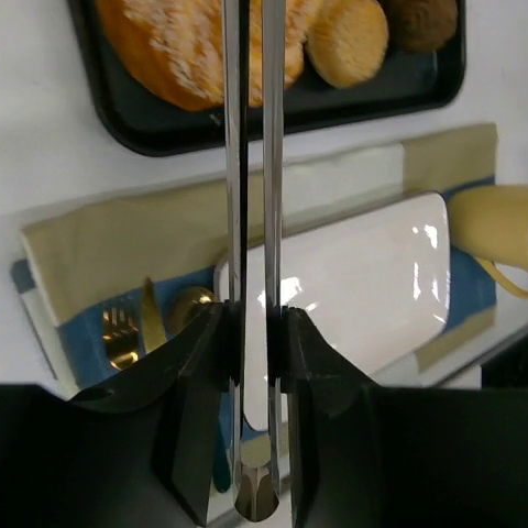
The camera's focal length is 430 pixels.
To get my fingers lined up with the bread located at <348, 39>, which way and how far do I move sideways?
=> right: 5.9 centimeters
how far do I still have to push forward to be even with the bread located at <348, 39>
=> about 24.0 centimeters
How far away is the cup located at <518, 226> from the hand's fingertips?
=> about 32.4 centimeters
